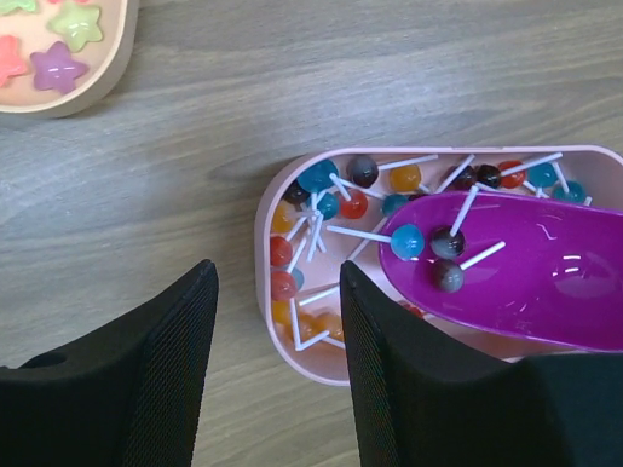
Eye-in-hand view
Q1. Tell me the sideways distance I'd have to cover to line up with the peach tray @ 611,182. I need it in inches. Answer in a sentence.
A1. Relative to the jaws, the side-to-side position of the peach tray @ 611,182 is 6.5 in right.

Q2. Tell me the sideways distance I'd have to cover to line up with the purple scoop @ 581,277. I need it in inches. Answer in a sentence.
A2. Relative to the jaws, the side-to-side position of the purple scoop @ 581,277 is 5.0 in right.

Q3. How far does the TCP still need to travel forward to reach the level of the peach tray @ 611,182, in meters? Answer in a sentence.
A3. Along the tool axis, the peach tray @ 611,182 sits beyond the tool tip by 0.082 m.

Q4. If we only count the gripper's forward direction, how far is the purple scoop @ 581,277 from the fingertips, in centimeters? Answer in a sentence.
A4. In the gripper's forward direction, the gap from the tips to the purple scoop @ 581,277 measures 2.5 cm.

